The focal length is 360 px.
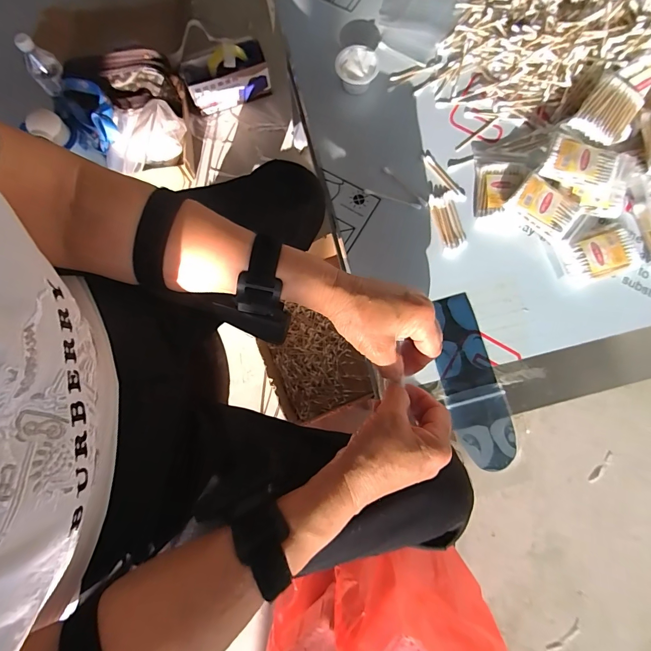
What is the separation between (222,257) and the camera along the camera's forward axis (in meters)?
0.28

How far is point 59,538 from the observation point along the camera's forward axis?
16.5cm

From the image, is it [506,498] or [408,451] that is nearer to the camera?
[408,451]

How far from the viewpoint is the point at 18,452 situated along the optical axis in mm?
159

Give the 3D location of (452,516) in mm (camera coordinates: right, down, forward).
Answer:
(126, 189, 359)

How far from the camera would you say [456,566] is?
65.0 centimetres

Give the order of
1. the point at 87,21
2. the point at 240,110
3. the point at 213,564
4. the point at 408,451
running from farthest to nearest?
the point at 87,21 > the point at 240,110 > the point at 408,451 > the point at 213,564

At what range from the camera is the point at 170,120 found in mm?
837

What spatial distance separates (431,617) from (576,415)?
0.57 m

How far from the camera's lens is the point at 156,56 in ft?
2.73

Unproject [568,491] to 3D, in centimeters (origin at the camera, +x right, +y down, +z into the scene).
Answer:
(54.4, 37.1, 81.2)

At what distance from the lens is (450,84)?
0.47 meters

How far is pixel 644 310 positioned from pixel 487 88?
332 mm

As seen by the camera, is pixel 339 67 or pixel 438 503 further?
pixel 339 67

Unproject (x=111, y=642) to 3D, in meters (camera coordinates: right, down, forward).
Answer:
(-0.122, 0.181, 0.207)

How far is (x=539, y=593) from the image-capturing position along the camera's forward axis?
2.555ft

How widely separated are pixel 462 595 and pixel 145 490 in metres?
0.58

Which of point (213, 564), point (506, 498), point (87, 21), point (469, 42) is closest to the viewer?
point (213, 564)

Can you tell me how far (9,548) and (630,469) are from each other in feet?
3.55

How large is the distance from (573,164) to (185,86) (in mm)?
886

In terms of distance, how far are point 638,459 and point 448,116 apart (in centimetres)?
86.8

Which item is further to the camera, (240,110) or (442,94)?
(240,110)

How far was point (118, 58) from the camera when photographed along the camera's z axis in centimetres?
82.5
